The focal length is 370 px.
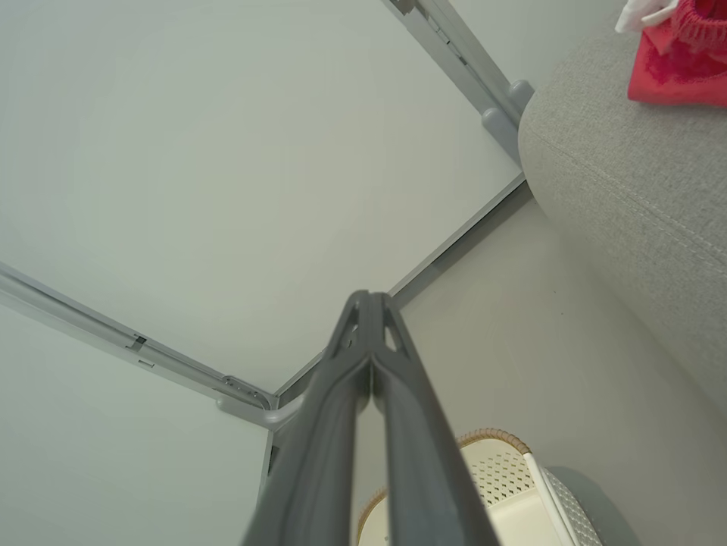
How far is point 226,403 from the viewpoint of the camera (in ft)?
3.123

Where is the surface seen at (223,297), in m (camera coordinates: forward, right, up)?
(0.926, -0.353, -0.062)

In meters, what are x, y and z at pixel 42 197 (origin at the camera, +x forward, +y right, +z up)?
(0.754, -0.680, 0.160)

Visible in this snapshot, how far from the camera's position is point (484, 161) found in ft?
2.550

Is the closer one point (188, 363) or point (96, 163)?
point (96, 163)

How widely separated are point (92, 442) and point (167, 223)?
46.5 cm

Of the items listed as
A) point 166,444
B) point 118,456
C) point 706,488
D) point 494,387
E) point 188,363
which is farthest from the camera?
point 188,363

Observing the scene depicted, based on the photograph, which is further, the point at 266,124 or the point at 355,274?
the point at 355,274

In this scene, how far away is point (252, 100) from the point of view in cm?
68.8

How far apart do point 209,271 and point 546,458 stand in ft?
2.524

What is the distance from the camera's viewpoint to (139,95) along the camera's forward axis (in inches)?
26.25

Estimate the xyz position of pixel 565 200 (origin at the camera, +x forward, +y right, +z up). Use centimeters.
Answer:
(35.3, 19.1, 6.9)

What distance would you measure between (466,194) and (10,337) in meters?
0.989

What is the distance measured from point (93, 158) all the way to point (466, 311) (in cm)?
82.9

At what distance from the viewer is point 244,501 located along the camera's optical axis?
84.0 centimetres

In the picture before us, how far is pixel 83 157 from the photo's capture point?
71.7 centimetres

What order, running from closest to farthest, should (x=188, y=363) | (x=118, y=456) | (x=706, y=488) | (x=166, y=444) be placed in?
(x=706, y=488) → (x=118, y=456) → (x=166, y=444) → (x=188, y=363)

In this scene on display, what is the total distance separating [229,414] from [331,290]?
0.420 metres

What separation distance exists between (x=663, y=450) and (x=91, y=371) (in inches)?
39.80

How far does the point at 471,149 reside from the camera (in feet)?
2.505

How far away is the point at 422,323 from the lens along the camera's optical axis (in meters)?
0.901

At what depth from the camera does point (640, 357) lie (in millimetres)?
500

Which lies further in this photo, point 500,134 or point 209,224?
point 209,224
